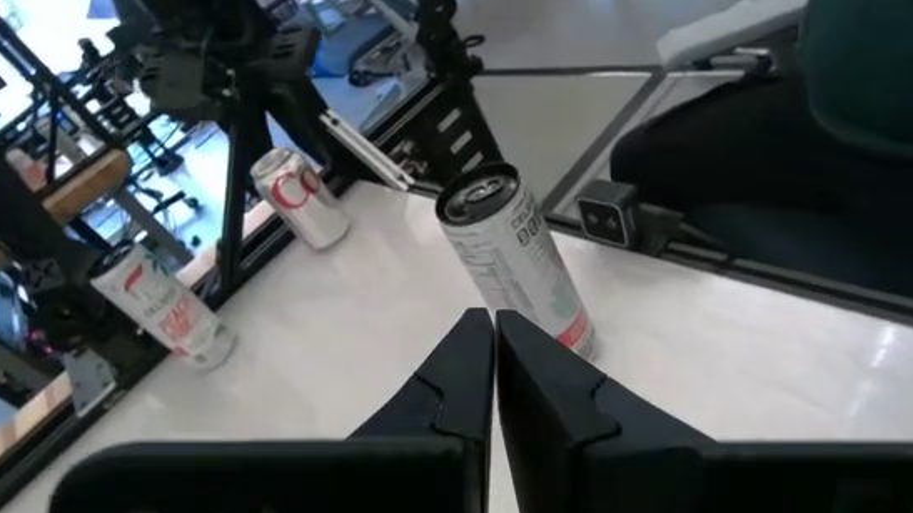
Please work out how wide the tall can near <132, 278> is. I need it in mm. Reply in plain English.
A grasp on the tall can near <132, 278> requires a jaw opening of about 57 mm.
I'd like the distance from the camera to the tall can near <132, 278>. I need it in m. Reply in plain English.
Looking through the camera, the tall can near <132, 278> is about 0.529 m away.
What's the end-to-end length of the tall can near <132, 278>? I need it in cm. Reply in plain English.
The true length of the tall can near <132, 278>, not its pixel size, is 16.4 cm.
